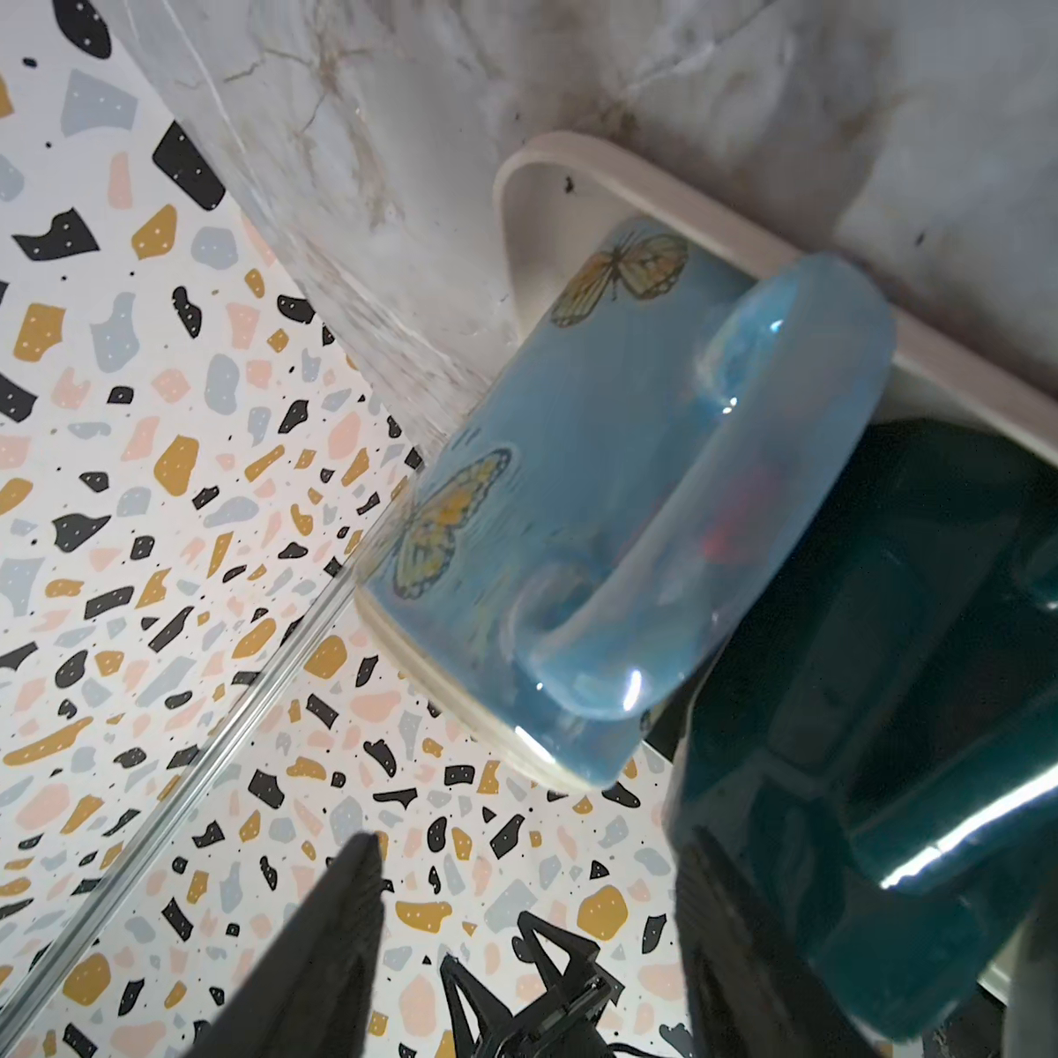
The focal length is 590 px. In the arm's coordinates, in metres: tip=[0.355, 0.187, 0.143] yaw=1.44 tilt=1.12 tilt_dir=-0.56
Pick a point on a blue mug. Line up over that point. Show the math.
Blue mug: at (621, 494)
Spot straight below the gripper: (669, 666)
Gap right in the picture ~ -0.023 m
Gap up in the picture ~ -0.016 m (measured in the arm's xy plane; from this camera angle, the point appears above the landing spot)
Picture right, in the arm's axes = (cos(yaw), sin(yaw)) = (cos(1.44), sin(1.44)) = (0.130, 0.991)
Picture up, in the arm's axes = (-sin(yaw), cos(yaw)) = (-0.991, 0.130)
Move = gap right * picture right + gap up * picture up = -0.023 * (0.130, 0.991) + (-0.016) * (-0.991, 0.130) = (0.013, -0.025) m
Target = tip + move = (0.355, 0.187) + (0.013, -0.025) = (0.368, 0.162) m
Length of the move = sqrt(0.013**2 + (-0.025)**2) = 0.028 m
Lined up to begin with (within 0.02 m)? 0.028 >= 0.02, so no
